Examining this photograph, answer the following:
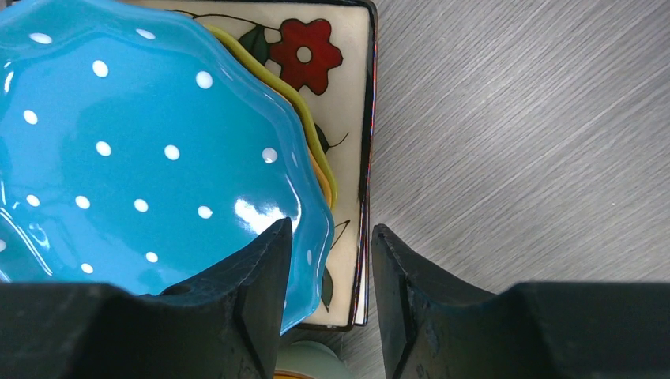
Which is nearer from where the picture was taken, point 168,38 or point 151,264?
point 168,38

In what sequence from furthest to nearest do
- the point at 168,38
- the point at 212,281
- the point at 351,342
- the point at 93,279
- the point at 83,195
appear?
the point at 351,342
the point at 93,279
the point at 83,195
the point at 168,38
the point at 212,281

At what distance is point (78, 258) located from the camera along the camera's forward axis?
7.71 inches

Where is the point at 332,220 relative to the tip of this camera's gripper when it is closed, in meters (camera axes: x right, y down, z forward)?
(0.001, -0.003, 0.008)

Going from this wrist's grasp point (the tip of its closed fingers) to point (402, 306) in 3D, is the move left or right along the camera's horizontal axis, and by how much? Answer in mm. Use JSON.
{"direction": "right", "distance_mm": 18}

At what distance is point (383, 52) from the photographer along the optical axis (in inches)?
7.97

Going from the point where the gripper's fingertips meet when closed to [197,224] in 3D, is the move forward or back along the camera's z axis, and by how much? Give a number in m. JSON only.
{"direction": "forward", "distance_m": 0.029}

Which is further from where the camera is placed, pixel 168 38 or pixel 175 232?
pixel 175 232

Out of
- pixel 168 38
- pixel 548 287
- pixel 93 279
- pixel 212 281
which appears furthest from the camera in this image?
pixel 93 279

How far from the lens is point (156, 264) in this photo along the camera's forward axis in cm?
19.2

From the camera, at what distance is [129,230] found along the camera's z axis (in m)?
0.18

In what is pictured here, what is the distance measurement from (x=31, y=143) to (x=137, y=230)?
0.07m

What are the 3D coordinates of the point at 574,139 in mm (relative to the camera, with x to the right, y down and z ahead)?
(142, -31, 203)

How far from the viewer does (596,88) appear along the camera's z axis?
19.1cm

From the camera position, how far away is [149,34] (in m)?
0.14

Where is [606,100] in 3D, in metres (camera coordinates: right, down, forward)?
(0.153, -0.051, 0.193)

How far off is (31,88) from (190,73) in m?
0.08

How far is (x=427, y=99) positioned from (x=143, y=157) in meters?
0.16

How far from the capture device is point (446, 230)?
23.6 cm

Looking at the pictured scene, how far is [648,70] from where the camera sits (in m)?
0.18

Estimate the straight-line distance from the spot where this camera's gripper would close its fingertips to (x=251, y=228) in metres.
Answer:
0.05

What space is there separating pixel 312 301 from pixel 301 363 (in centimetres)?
9.7

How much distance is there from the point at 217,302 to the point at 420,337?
1.45 inches

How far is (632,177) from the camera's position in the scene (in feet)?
0.67

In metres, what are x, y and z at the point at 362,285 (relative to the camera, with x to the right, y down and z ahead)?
(0.017, 0.064, 0.232)

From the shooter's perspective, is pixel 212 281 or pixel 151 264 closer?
pixel 212 281
